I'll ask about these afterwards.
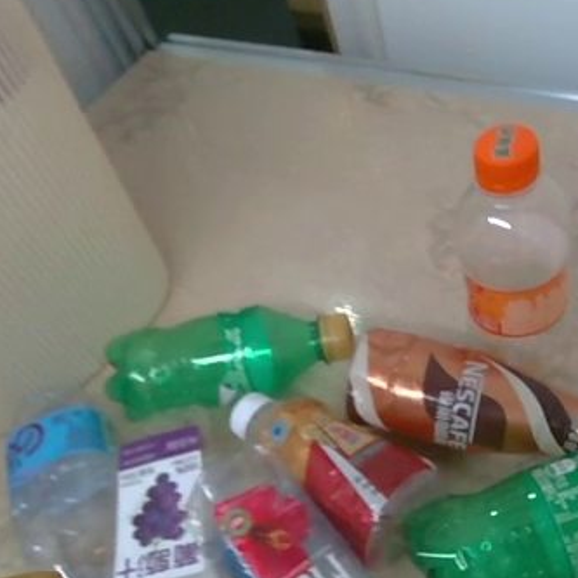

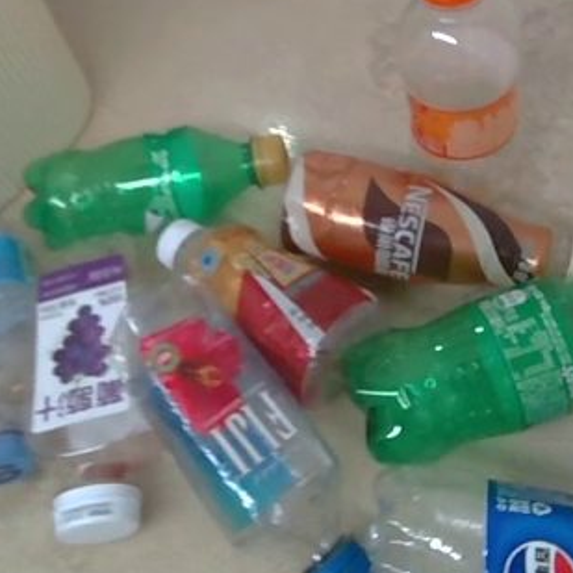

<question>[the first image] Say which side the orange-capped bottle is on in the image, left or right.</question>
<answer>right</answer>
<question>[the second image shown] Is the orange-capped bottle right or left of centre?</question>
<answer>right</answer>
